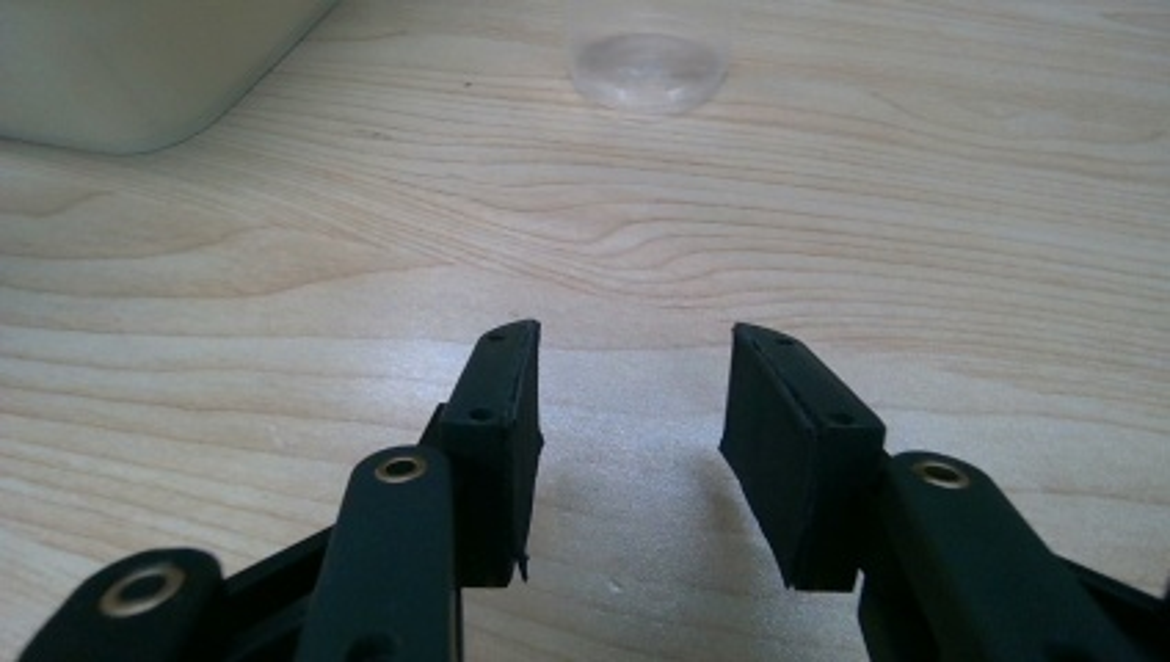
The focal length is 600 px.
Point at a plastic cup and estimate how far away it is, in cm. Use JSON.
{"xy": [647, 45], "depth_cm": 20.0}
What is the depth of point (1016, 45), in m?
0.192
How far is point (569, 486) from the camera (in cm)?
11.7
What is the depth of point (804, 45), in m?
0.196
